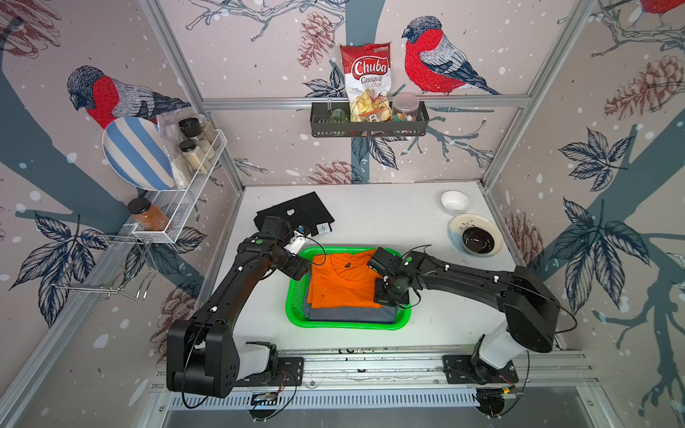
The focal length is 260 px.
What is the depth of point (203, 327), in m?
0.414
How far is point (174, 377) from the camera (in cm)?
41.1
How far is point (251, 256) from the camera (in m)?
0.564
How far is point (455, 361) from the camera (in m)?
0.757
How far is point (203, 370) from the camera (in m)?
0.413
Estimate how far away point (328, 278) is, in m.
0.885
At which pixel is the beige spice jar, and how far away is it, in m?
(197, 161), 0.784 m
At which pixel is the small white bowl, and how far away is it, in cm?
(453, 201), 112.7 cm
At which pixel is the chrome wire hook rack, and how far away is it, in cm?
(133, 274), 69.0 cm
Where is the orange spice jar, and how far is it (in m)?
(147, 217), 0.619 m
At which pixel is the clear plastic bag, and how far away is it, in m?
(171, 135), 0.717 m
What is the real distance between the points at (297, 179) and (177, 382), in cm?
94.6
